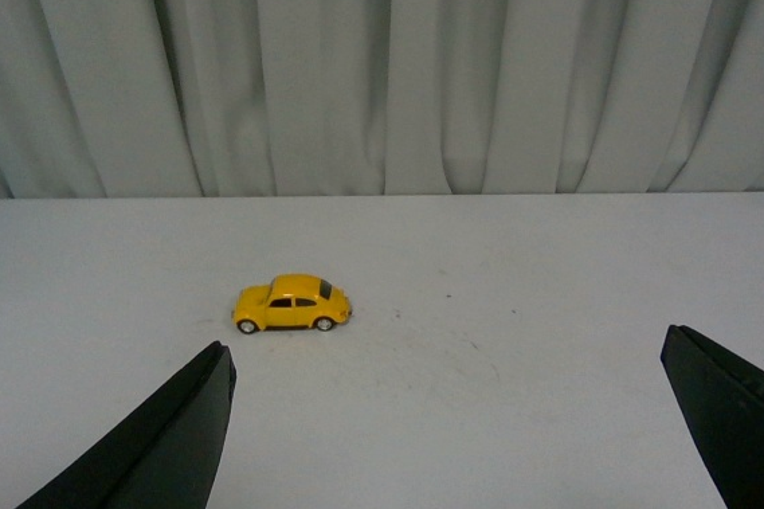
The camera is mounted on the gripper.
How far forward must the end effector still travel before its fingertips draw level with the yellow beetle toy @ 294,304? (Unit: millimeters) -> 292 millimeters
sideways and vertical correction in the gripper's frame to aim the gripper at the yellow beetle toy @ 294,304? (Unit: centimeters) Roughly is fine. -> left: 8 centimeters; down: 22 centimeters
